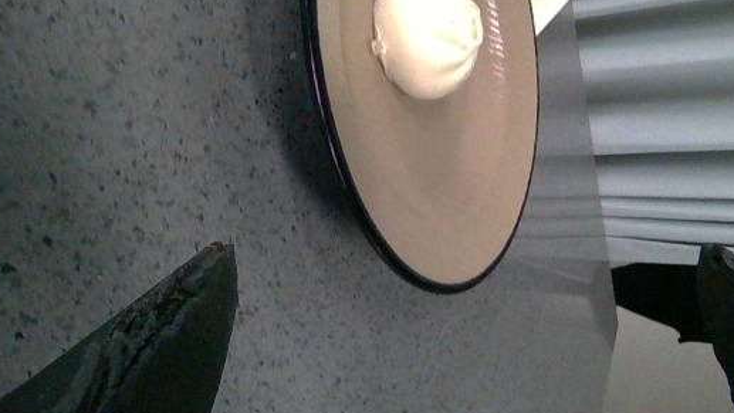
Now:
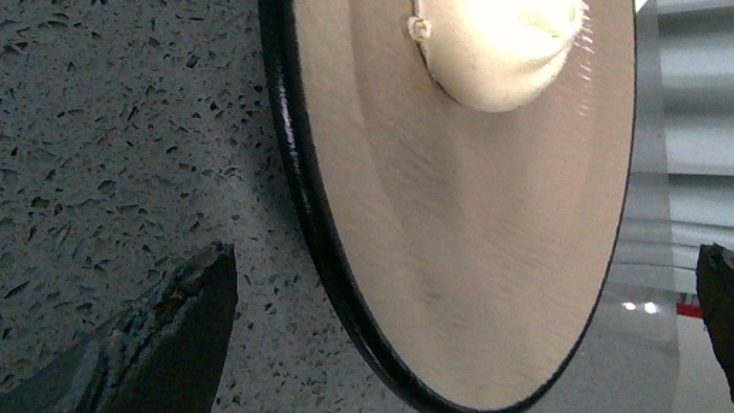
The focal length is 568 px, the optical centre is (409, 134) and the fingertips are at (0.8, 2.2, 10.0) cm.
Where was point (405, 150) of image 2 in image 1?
[374, 124]
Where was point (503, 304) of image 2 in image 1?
[445, 228]
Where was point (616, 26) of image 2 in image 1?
[520, 36]
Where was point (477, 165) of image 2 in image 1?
[422, 136]
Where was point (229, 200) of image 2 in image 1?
[268, 159]
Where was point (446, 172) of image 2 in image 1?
[402, 141]
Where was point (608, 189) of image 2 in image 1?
[520, 154]
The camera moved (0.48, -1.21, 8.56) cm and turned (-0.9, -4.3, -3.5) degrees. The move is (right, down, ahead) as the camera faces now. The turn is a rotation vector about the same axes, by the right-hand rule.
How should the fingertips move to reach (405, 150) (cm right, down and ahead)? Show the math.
Same point in image 1: (374, 124)
Lens distortion: small
With the camera's turn undone = (374, 124) rotated by (0.9, 4.3, 3.5) degrees = (418, 114)
Parallax in y = 114 - 150 = -36 px
Pixels from centre = 114 - 134 = -20 px
Depth = (focal length · move down - pixels from centre · move ahead) / parallax = (568 · (-1.21) - (-20) · 8.56) / (-36) = (-687.28 - (-171.2)) / (-36) = -516.08 / (-36) = 14.3 cm
Right of the camera = (x - centre x) · depth / focal length = (405 - 409) · 14.3 / 568 = -0.1 cm
Down from the camera = (y - centre y) · depth / focal length = (150 - 134) · 14.3 / 568 = 0.4 cm
From the fingertips = (right, down, depth) - fingertips = (-0.1, 0.4, 14.3) - (0.8, 2.2, 10.0) = (-0.9, -1.8, 4.3) cm
Would closing now pinch that exact spot? no
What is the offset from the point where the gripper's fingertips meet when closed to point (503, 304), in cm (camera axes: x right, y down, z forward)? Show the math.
Same point in image 1: (445, 228)
Lens distortion: small
With the camera's turn undone = (445, 228) rotated by (0.9, 4.3, 3.5) degrees = (482, 223)
Parallax in y = 223 - 304 = -81 px
Pixels from centre = 223 - 134 = 89 px
Depth = (focal length · move down - pixels from centre · move ahead) / parallax = (568 · (-1.21) - 89 · 8.56) / (-81) = (-687.28 - 761.84) / (-81) = -1449.12 / (-81) = 17.9 cm
Right of the camera = (x - centre x) · depth / focal length = (503 - 409) · 17.9 / 568 = 3.0 cm
Down from the camera = (y - centre y) · depth / focal length = (304 - 134) · 17.9 / 568 = 5.4 cm
From the fingertips = (right, down, depth) - fingertips = (3.0, 5.4, 17.9) - (0.8, 2.2, 10.0) = (2.2, 3.2, 7.9) cm
Would closing now pinch that exact spot? no
